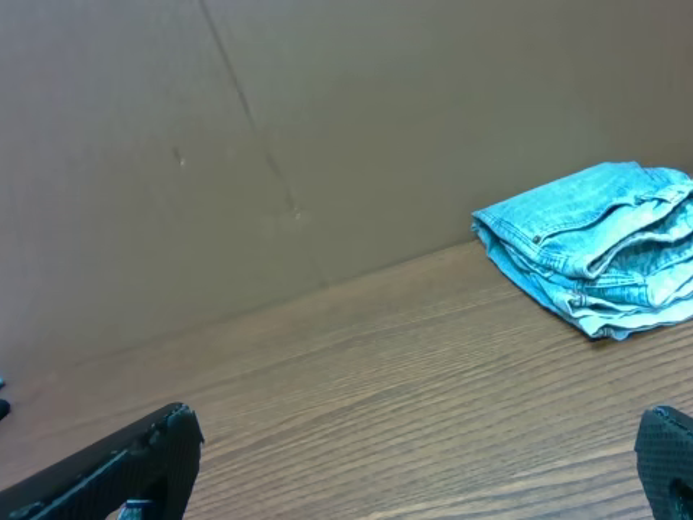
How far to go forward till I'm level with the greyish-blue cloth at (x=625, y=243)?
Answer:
303 millimeters.
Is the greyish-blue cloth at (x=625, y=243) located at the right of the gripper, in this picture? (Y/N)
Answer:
Y.
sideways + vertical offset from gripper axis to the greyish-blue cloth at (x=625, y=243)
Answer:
Right: 178 millimeters, then down: 85 millimeters.
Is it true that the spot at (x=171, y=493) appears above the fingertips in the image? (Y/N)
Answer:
N.
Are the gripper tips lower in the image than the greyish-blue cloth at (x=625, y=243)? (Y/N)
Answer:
Y.
